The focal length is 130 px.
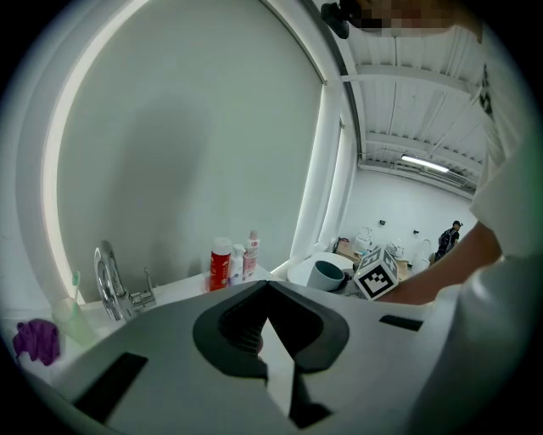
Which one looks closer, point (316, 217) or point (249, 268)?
point (249, 268)

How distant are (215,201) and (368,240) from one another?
13.362 ft

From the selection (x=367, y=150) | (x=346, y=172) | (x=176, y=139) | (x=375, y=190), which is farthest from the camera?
(x=375, y=190)

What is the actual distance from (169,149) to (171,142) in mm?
25

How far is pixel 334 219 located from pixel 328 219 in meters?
0.098

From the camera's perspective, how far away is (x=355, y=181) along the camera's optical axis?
128.43 inches

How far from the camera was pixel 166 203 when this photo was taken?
1.227 ft

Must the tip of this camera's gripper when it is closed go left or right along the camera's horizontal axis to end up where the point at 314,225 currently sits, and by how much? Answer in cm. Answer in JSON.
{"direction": "right", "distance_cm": 42.1}

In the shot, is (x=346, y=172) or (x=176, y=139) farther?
(x=346, y=172)

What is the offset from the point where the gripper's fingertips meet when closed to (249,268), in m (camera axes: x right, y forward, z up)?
(-0.093, 0.392, -0.157)

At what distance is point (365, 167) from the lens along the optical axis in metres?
2.943

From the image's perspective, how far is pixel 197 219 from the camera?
48.4 centimetres

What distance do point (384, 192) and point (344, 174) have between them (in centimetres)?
224.6

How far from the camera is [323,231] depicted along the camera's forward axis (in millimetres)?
2075

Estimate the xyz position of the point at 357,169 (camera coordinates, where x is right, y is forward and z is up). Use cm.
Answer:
(254.0, 319.1, 141.4)

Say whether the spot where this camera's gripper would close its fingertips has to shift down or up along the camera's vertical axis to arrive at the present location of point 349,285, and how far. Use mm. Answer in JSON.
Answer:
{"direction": "down", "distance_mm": 95}

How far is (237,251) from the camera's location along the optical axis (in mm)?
429

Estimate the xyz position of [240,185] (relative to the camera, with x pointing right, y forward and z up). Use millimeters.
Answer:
(-150, 619, 161)

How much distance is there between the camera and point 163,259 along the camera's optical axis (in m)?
0.397

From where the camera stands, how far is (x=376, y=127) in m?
1.780

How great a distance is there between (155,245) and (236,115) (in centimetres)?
62.9

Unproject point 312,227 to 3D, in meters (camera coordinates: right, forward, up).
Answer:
(0.415, 1.225, -0.093)

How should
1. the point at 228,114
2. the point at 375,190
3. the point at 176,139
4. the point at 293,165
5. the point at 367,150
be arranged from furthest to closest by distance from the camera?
the point at 375,190
the point at 367,150
the point at 293,165
the point at 228,114
the point at 176,139

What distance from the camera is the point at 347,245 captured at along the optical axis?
1.964 m

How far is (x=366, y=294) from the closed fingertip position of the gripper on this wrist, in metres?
0.215

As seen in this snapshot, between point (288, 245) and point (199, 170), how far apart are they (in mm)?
1043

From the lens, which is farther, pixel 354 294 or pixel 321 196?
pixel 321 196
